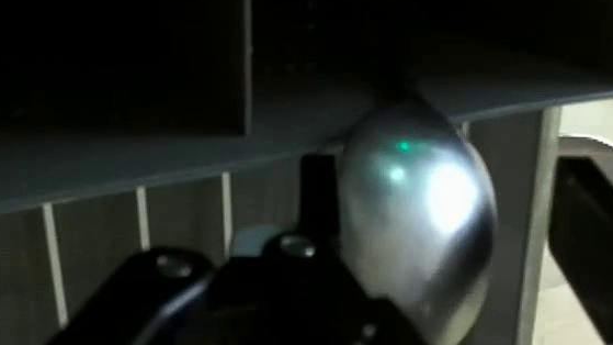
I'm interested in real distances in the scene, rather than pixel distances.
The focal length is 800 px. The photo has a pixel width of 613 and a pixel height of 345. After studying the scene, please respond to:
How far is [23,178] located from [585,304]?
4.21 inches

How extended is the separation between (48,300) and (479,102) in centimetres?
16.4

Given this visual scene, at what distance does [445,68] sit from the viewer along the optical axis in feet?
0.67

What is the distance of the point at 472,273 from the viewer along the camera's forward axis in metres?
0.16

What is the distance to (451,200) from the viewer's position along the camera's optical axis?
161mm

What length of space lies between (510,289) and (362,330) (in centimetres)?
18.7

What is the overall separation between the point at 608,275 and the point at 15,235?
187 millimetres

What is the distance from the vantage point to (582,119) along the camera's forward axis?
16.70 inches

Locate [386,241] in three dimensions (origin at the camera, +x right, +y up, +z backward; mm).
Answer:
(15, -13, -157)

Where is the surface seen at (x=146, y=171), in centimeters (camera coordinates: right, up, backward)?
(-3.1, 0.0, -15.4)

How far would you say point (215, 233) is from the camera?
290 millimetres

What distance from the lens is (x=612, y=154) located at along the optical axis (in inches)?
16.24

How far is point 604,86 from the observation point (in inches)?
7.75

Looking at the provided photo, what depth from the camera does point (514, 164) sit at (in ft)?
0.84

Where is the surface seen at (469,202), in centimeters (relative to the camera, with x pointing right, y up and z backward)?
(3.3, -0.6, -16.3)

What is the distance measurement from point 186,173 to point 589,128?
12.74 inches

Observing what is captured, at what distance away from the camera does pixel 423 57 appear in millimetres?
211

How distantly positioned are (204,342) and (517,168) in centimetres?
16.2
